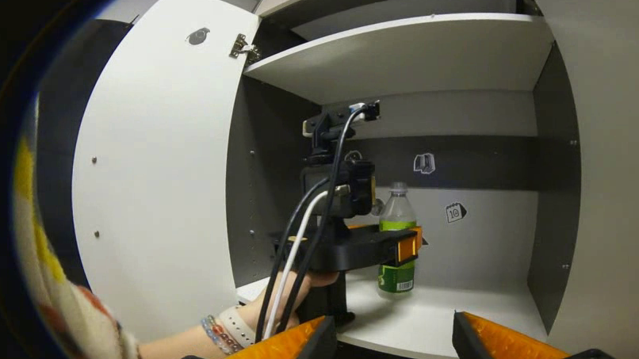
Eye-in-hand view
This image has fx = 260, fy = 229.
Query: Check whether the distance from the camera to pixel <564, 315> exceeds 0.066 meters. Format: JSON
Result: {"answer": true}
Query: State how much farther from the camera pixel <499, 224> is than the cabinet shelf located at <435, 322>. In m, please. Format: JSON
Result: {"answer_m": 0.09}
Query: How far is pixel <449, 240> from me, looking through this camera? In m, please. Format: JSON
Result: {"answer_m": 0.41}
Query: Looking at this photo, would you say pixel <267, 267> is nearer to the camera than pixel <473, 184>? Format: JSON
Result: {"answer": false}
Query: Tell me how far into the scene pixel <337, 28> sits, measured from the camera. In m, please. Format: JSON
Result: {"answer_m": 0.49}
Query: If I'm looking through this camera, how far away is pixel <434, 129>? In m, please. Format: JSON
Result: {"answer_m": 0.44}
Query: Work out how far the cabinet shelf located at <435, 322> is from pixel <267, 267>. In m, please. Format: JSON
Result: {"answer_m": 0.32}
